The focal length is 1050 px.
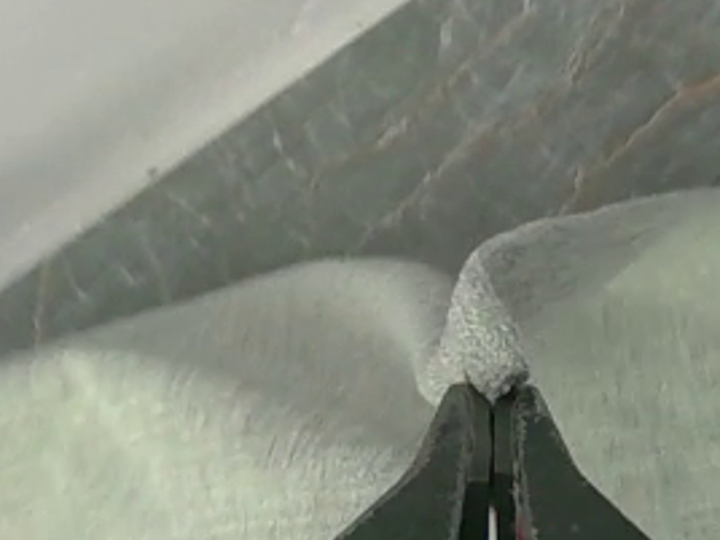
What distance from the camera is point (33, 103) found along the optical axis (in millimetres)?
399

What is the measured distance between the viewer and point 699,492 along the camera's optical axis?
29.7 centimetres

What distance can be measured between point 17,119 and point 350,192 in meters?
0.12

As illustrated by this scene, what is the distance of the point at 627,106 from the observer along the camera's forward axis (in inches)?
13.11

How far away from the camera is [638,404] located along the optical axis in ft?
1.01

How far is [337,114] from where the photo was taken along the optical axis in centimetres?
40.0

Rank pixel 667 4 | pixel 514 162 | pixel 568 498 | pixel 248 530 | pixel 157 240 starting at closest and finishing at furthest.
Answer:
1. pixel 568 498
2. pixel 667 4
3. pixel 514 162
4. pixel 248 530
5. pixel 157 240

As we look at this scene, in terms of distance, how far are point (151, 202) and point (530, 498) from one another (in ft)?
1.20

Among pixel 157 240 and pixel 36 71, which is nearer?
pixel 36 71

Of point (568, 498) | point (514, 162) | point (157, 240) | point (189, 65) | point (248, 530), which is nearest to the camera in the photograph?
point (568, 498)

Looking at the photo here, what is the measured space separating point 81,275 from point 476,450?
369 millimetres

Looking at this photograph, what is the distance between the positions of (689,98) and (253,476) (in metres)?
0.20

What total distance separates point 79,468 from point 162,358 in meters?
0.06

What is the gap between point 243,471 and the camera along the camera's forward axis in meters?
0.38

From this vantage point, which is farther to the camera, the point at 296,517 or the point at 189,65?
the point at 189,65

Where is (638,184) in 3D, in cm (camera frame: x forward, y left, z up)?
(32.6, -8.9, 2.7)

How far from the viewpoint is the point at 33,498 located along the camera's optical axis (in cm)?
44.2

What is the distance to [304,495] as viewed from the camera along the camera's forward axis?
0.36 meters

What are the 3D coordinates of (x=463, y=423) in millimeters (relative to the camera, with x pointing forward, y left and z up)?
(126, -13, -18)

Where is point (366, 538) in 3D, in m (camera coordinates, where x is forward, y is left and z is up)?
(0.093, -0.001, -0.024)

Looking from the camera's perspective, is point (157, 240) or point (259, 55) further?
point (157, 240)

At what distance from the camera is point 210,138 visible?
434 millimetres
